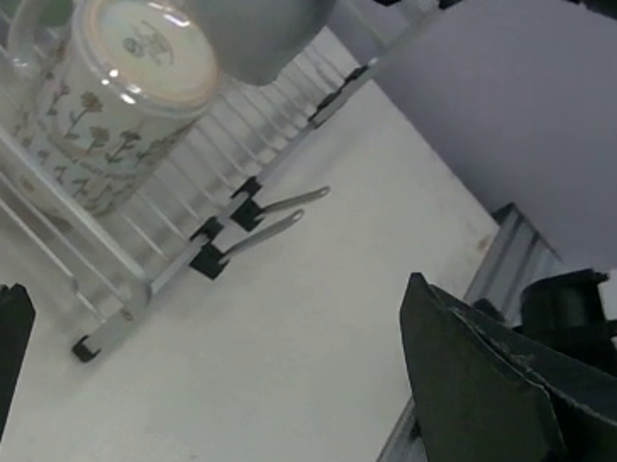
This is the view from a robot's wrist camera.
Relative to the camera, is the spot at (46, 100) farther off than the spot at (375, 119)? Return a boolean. False
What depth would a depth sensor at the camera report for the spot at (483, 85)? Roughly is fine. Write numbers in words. Eighty-two centimetres
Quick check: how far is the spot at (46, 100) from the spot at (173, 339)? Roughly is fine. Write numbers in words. Twenty centimetres
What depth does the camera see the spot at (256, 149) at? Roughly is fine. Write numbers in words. Sixty-one centimetres
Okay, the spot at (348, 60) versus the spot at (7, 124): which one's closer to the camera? The spot at (7, 124)
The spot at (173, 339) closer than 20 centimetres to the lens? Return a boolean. False
